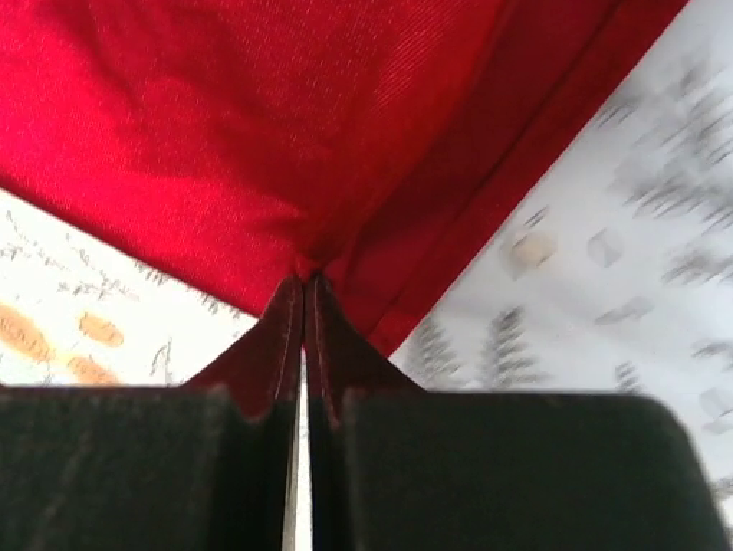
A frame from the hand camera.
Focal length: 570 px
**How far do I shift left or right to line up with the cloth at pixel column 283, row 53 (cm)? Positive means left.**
0.4

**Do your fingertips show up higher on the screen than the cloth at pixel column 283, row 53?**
no

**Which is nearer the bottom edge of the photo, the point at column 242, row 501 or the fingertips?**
the point at column 242, row 501

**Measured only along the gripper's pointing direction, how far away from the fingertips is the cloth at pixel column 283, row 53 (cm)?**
2.0

